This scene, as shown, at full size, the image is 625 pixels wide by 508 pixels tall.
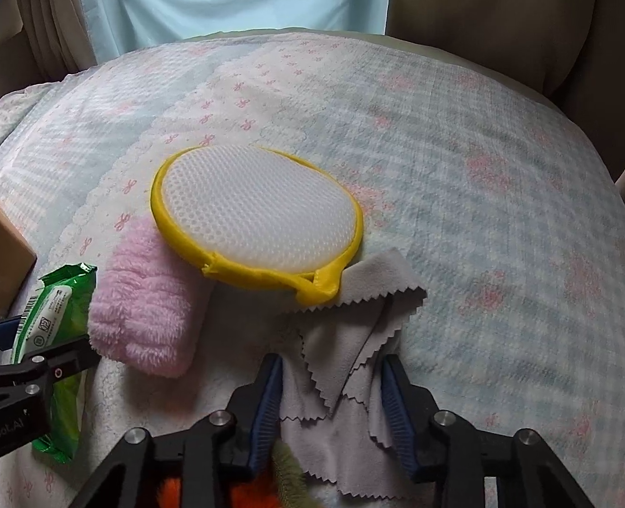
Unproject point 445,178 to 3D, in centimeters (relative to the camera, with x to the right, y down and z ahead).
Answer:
(9.1, -5.5, 18.4)

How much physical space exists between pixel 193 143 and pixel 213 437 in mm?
228

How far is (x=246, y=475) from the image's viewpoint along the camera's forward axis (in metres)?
0.058

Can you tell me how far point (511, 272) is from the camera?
0.461 feet

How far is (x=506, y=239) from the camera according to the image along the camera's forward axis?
0.505 feet

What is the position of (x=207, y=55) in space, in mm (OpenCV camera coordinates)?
(-175, -333, 377)

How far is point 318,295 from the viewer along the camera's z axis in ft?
0.336

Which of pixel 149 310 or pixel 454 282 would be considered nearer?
pixel 149 310

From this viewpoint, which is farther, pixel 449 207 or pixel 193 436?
pixel 449 207

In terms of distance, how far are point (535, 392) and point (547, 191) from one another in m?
0.170

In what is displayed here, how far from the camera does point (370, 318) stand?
107 mm

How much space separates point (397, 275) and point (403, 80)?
0.282 m

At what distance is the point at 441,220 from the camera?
0.163 metres

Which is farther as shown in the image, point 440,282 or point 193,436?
point 440,282

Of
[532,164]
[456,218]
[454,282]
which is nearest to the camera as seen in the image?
[454,282]

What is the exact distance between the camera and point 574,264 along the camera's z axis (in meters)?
0.142

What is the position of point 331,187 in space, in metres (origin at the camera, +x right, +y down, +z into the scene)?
(0.011, -0.038, 0.162)

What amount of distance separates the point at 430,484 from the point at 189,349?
0.389 feet

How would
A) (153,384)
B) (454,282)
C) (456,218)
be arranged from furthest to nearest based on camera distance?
(456,218), (454,282), (153,384)

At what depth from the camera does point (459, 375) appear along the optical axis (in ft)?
0.371

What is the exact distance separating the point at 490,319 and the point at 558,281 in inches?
2.67

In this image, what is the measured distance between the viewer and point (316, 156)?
0.201 meters

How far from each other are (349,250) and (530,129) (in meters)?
0.288
